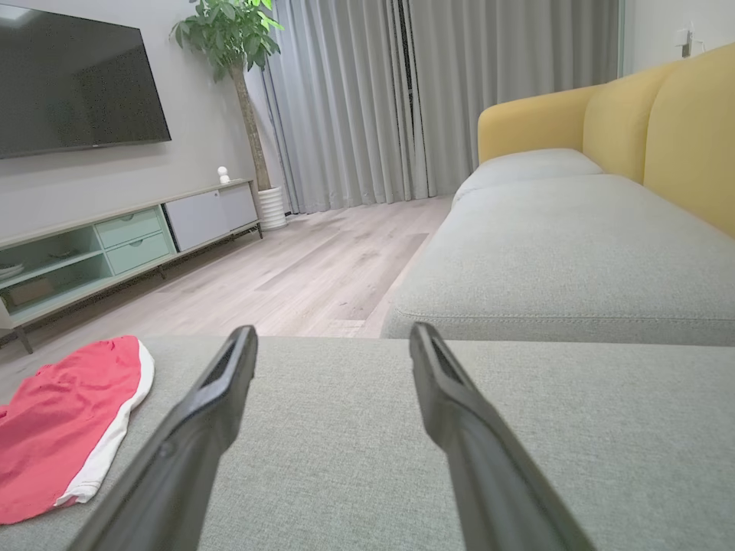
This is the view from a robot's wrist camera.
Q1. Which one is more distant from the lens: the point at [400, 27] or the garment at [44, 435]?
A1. The point at [400, 27] is more distant.

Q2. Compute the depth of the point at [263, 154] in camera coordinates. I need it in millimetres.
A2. The point at [263, 154] sits about 3462 millimetres away.

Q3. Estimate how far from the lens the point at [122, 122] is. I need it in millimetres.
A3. Close to 2245 millimetres.

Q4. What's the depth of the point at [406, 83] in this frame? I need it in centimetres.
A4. The point at [406, 83] sits about 346.6 centimetres away.

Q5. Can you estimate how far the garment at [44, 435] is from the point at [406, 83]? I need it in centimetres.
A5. The distance is about 369.6 centimetres.

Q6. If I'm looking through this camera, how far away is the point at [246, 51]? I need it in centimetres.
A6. Depth: 305.3 centimetres.

